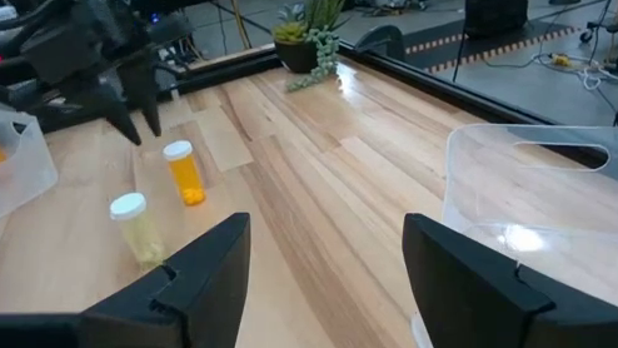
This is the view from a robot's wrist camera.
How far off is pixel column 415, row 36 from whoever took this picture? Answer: roughly 3.696 meters
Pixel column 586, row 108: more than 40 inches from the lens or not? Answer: yes
